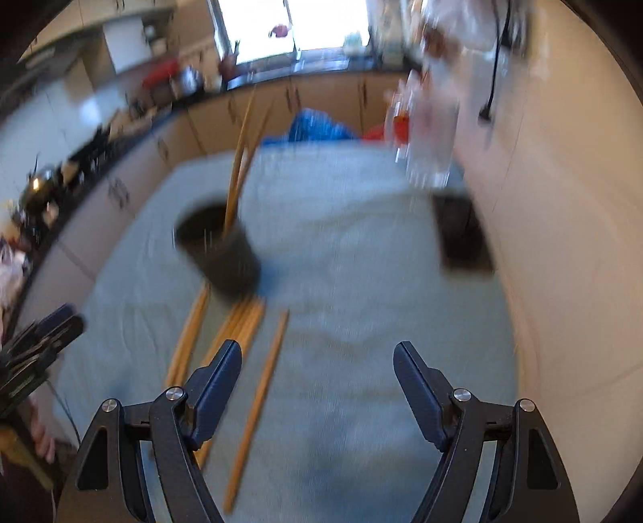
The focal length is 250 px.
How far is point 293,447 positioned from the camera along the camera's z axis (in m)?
0.193

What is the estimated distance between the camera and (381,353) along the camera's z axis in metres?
0.237

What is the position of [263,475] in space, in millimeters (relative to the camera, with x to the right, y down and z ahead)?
(-52, 189, 177)

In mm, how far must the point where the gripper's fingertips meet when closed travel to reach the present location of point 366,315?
145

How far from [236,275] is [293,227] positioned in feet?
0.404

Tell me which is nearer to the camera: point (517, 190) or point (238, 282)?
point (238, 282)

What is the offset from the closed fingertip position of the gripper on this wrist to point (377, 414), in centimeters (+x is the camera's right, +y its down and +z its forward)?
(5.6, 9.2, 7.3)

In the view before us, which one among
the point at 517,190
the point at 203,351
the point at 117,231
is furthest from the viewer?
the point at 117,231

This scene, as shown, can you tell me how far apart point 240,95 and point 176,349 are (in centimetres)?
145.5

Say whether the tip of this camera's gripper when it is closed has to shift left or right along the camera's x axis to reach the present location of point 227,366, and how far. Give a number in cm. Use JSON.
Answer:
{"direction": "left", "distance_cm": 3.9}

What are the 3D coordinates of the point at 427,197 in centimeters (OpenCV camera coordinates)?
(18.1, -13.2, 36.0)

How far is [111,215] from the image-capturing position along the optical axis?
83.1 centimetres

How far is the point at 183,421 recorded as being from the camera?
0.208 feet

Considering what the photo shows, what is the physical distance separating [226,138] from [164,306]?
147.2 centimetres

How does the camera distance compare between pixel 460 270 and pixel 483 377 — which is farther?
pixel 460 270

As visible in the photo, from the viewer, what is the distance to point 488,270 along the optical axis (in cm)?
26.0

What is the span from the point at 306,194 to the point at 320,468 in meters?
0.387

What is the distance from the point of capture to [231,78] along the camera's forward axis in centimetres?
121.2

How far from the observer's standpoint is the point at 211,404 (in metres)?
0.076

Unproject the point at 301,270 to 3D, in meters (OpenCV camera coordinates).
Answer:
(-0.020, -0.010, 0.310)

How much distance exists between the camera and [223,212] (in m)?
0.263

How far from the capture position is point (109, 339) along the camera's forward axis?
11.17 inches

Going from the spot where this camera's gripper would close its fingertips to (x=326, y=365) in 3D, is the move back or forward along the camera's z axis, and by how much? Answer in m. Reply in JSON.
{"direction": "forward", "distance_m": 0.109}

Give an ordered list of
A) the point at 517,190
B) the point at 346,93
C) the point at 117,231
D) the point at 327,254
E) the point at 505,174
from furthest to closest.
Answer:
the point at 346,93, the point at 117,231, the point at 505,174, the point at 517,190, the point at 327,254

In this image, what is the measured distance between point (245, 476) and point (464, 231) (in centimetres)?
40.0

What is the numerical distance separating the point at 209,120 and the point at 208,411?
1706 millimetres

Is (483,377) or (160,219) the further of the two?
(160,219)
